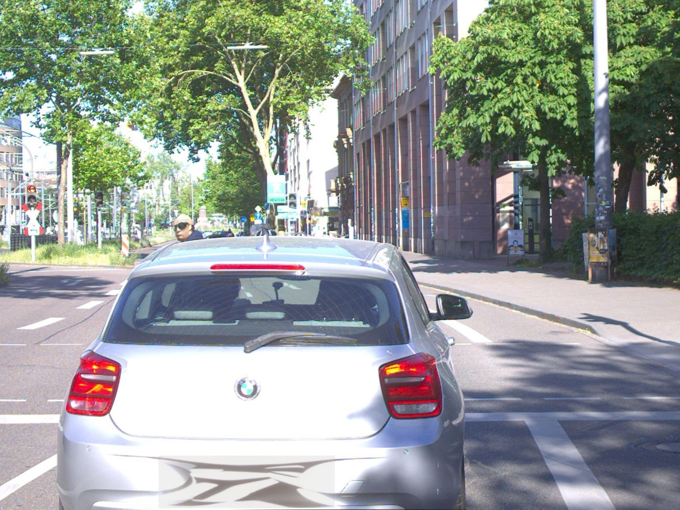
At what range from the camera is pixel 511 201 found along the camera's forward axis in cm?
6634

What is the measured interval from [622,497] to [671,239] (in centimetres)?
2505

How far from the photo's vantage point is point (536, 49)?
3608 centimetres

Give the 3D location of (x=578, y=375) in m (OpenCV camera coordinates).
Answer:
(2.42, 1.22, 14.82)

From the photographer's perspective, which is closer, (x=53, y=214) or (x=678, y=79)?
(x=678, y=79)

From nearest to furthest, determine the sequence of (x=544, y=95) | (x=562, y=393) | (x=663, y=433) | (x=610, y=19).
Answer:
(x=663, y=433)
(x=562, y=393)
(x=610, y=19)
(x=544, y=95)

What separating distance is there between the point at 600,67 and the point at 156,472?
32.3 meters

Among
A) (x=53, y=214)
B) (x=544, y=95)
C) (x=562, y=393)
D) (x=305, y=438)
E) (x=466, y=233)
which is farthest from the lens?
(x=466, y=233)

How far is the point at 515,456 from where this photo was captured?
9371 mm

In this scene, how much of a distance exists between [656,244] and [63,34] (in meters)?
32.6

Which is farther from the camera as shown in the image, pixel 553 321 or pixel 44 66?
pixel 44 66

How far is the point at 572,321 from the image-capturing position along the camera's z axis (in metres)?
22.8

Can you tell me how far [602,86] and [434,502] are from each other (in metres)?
31.6

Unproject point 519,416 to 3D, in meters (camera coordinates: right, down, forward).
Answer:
(1.42, 1.26, 11.47)

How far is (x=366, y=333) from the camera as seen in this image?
629 cm

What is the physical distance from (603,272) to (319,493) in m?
29.4

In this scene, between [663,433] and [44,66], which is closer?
[663,433]

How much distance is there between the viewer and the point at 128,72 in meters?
60.6

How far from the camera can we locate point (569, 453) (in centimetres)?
955

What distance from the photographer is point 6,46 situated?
60.3 meters

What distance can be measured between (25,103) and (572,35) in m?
31.2

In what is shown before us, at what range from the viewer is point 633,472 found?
8822mm

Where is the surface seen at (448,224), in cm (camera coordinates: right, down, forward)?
(494, -139, 6662)
